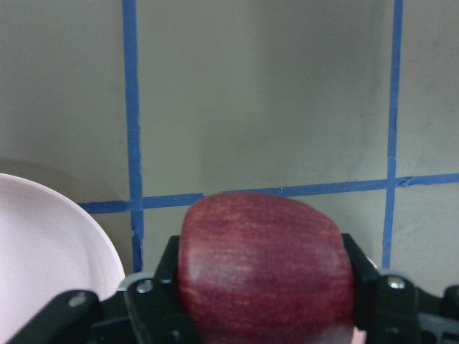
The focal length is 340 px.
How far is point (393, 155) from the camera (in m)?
0.334
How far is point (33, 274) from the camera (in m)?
0.256
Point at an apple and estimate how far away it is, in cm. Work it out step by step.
Pixel: (265, 271)
Edges: (178, 268), (351, 268)
Size in the image = 351 - 178 = 173 px
Real size ~ 6.4 cm
Distance = focal length * real size / size in the image = 340 * 6.4 / 173 = 12.6 cm
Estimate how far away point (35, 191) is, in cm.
23.2
